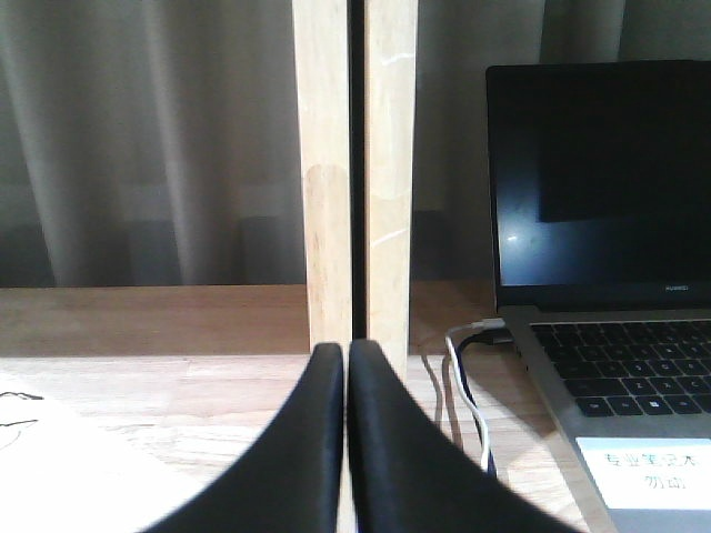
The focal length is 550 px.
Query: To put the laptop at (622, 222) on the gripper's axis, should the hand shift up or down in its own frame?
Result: down
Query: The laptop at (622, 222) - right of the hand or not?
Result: yes
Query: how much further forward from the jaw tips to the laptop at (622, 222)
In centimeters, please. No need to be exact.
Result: 33 centimeters
